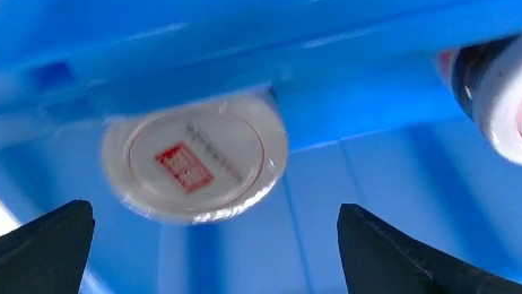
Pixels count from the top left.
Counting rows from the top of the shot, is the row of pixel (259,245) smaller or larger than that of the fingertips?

larger

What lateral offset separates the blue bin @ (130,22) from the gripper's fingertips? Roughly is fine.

0.02m left

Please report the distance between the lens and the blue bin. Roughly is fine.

0.11m

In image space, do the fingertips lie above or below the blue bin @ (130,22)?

below

